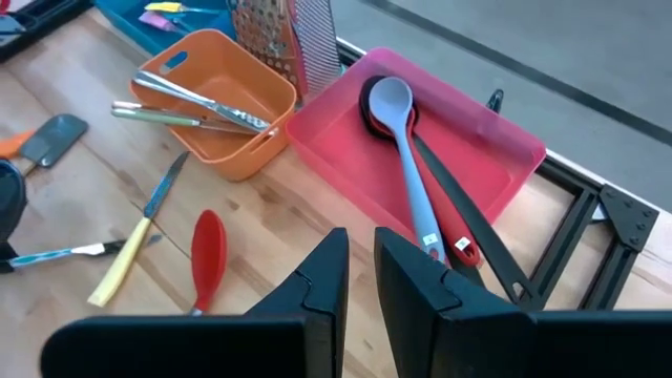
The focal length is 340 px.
Are the camera and the grey spoon located at (404, 158) separated by more than 20cm? Format: JSON
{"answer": true}

Are the camera and the spot at pixel (79, 30) separated by more than 100cm? Format: JSON
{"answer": false}

Are the camera and the pink bin located at (494, 158) separated by more than 30cm? Format: JSON
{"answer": true}

Are the camera and the orange bin located at (233, 82) separated by more than 100cm? Format: JSON
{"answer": false}

Are the camera and the spot at pixel (310, 169) separated by more than 20cm? Format: JSON
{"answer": true}

